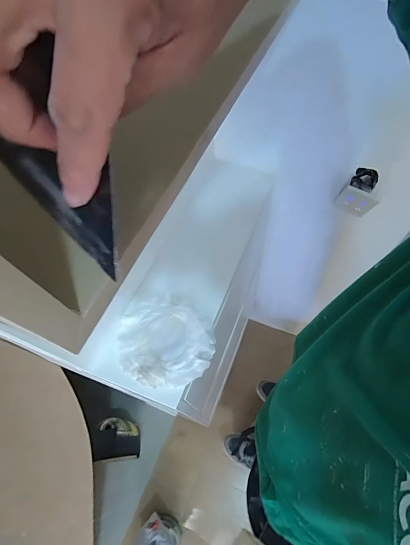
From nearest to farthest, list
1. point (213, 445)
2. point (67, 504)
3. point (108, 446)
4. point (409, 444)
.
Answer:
point (409, 444), point (67, 504), point (108, 446), point (213, 445)

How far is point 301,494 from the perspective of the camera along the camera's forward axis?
37.1cm

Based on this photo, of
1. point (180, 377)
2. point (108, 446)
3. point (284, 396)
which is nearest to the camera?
point (284, 396)

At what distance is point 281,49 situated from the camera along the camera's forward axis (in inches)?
18.38

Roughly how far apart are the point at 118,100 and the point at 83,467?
1322mm

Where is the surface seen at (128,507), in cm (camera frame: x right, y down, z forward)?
(-32.2, 104.0, 141.6)

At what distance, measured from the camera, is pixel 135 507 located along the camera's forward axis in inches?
55.71

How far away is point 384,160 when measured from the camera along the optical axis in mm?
636

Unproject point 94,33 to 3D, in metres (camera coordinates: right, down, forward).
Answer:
(-0.034, -0.075, 0.098)

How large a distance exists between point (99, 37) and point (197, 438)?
1.705 m

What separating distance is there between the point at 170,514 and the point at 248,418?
1.726 feet

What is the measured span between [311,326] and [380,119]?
16.76 inches

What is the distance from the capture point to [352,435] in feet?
0.861

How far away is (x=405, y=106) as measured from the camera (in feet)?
1.644

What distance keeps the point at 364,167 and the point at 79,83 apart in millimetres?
737

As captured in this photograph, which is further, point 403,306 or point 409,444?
point 403,306

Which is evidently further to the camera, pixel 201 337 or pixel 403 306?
pixel 201 337

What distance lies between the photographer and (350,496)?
25.6cm

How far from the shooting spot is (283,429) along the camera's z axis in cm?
42.1

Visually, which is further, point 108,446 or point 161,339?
point 108,446

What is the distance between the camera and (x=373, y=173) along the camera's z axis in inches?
26.75

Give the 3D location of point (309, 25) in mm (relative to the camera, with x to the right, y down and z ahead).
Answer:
(148, -345, 398)

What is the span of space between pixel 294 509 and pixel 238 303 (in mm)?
1071
